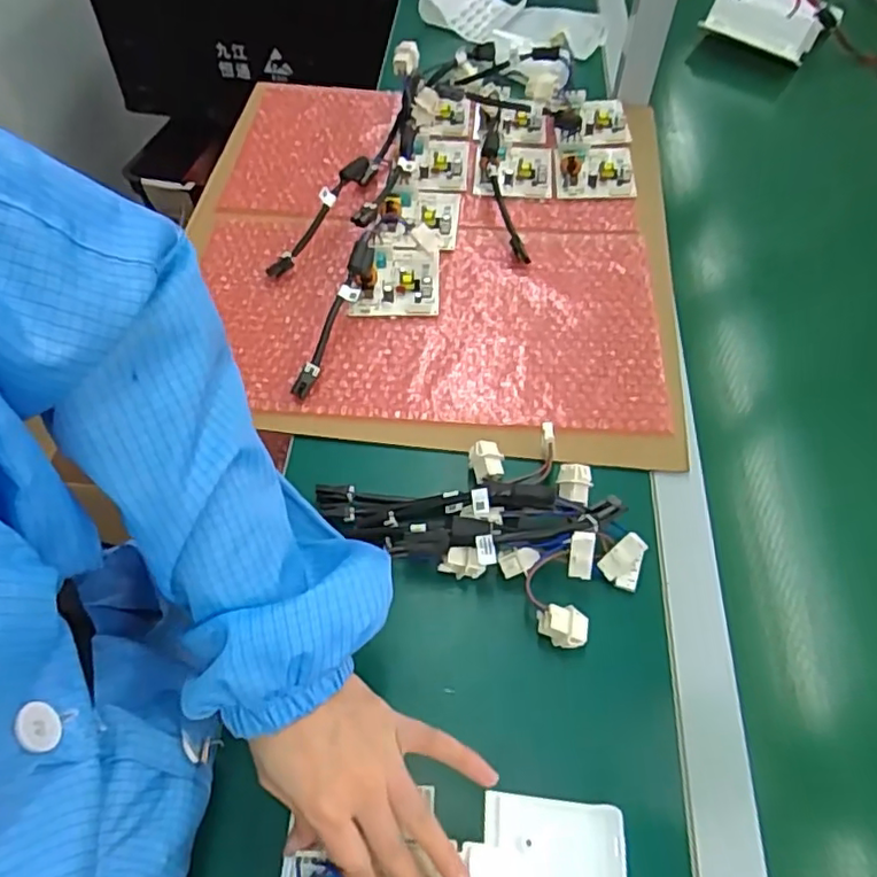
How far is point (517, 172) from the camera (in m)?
0.735
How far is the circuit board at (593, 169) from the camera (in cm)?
75.1
